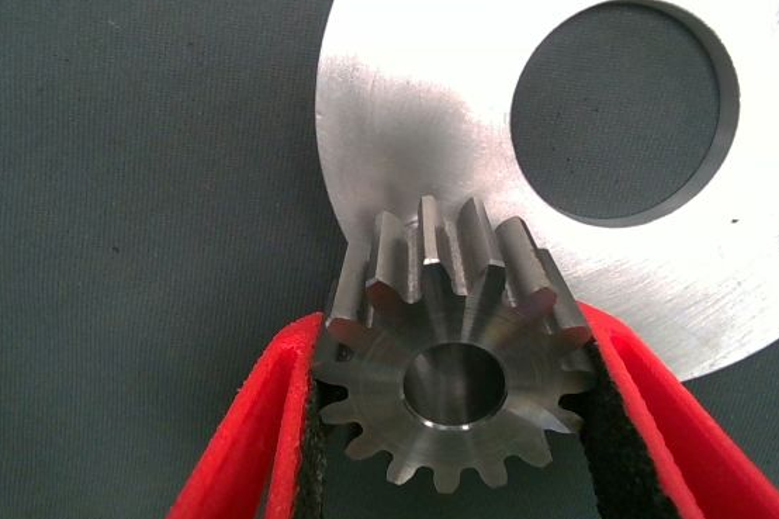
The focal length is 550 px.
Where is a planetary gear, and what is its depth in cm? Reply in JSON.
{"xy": [453, 342], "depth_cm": 7.6}
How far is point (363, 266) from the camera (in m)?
0.089
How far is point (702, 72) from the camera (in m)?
0.122
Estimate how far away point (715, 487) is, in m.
0.065
